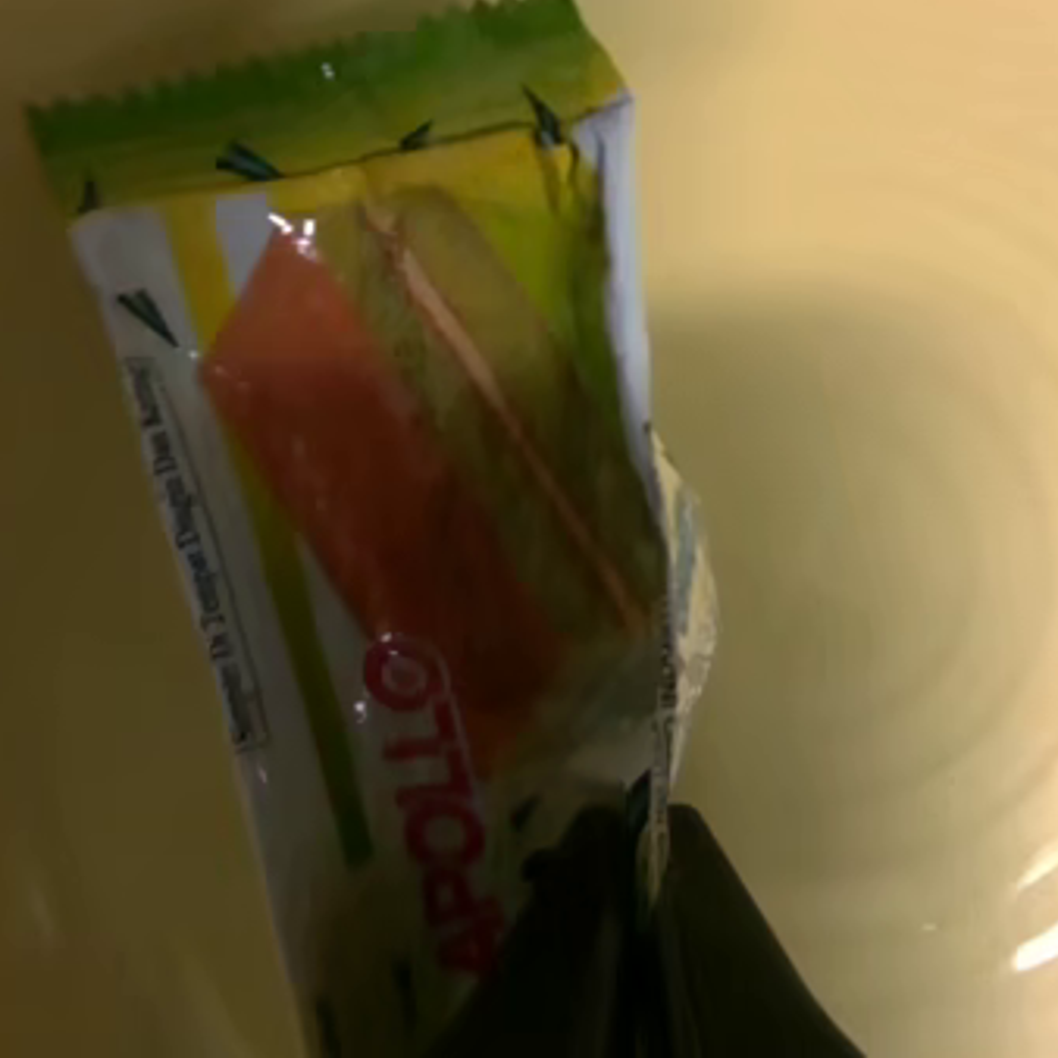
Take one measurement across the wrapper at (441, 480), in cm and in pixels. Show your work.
Physical size ≈ 6.9 cm
Endpoints: (311, 51), (550, 839)
Size in pixels = sqrt((550 - 311)^2 + (839 - 51)^2) = 823 px
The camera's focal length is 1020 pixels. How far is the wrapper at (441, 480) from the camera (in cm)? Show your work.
Depth = focal length * physical size / size in pixels = 1020 * 6.9 / 823 = 8.6 cm
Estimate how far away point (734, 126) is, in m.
0.095
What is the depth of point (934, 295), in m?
0.095
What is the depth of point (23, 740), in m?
0.095
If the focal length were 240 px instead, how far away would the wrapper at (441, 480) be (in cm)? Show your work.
Depth = focal length * physical size / size in pixels = 240 * 6.9 / 823 = 2.0 cm
